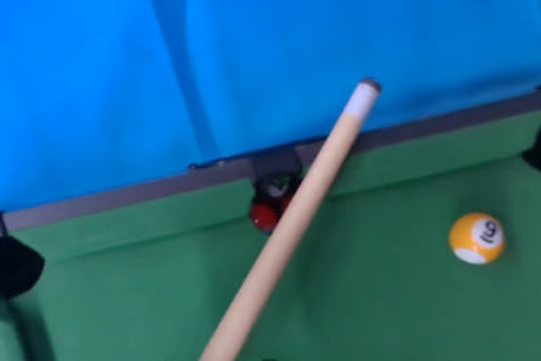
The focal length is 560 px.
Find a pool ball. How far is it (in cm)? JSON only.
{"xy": [477, 239], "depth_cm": 27.2}
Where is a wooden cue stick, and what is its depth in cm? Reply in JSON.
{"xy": [285, 235], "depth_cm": 26.5}
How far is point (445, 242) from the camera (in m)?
0.296
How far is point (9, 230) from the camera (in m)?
0.271
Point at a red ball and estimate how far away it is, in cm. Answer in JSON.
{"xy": [262, 216], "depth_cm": 31.4}
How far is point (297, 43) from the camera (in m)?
0.334
